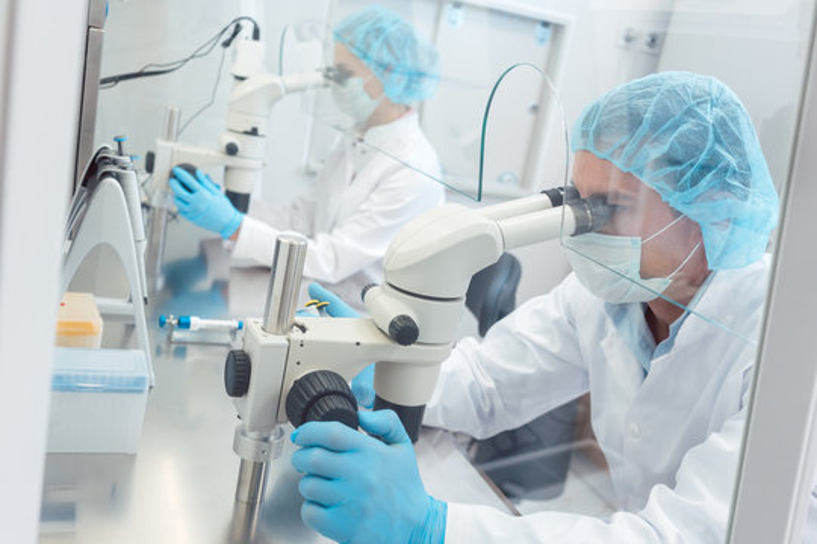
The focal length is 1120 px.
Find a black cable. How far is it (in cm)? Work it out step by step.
Position in the image: (186, 59)
Endpoints: (100, 88), (257, 24)
Size in pixels = sqrt((257 - 100)**2 + (88 - 24)**2) = 170 px
True size ~ 36.9 cm
Distance = focal length * true size / size in pixels = 1120 * 36.9 / 170 = 243.1 cm
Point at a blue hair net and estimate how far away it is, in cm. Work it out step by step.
Position in the image: (689, 157)
Endpoints: (616, 88), (769, 233)
Size in pixels = sqrt((769 - 616)**2 + (233 - 88)**2) = 211 px
True size ~ 22.5 cm
Distance = focal length * true size / size in pixels = 1120 * 22.5 / 211 = 119.4 cm
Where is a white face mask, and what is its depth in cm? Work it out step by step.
Position in the image: (619, 263)
Endpoints: (568, 256), (672, 277)
Size in pixels = sqrt((672 - 568)**2 + (277 - 256)**2) = 106 px
True size ~ 11.7 cm
Distance = focal length * true size / size in pixels = 1120 * 11.7 / 106 = 123.6 cm
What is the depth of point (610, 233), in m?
1.202
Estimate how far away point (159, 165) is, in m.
2.206
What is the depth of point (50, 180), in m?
0.838
